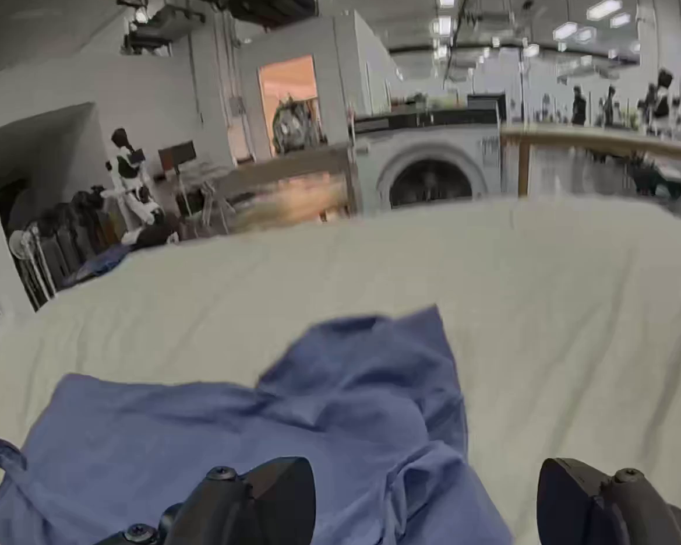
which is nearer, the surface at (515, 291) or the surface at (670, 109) the surface at (515, 291)
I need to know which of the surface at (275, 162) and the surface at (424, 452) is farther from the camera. the surface at (275, 162)
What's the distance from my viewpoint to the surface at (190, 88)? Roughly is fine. 5.5m
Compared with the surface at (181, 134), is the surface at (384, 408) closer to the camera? yes
